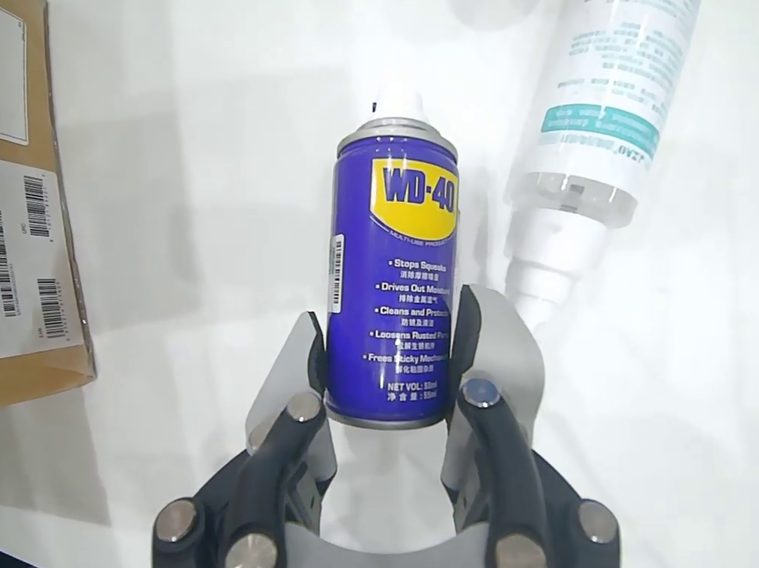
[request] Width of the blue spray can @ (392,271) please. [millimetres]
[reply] Around 39 millimetres.
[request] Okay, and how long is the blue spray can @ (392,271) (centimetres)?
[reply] Around 9.0 centimetres.
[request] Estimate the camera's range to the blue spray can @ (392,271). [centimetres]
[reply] Around 10.8 centimetres.
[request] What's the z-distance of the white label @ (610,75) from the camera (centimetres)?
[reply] Around 10.2 centimetres.
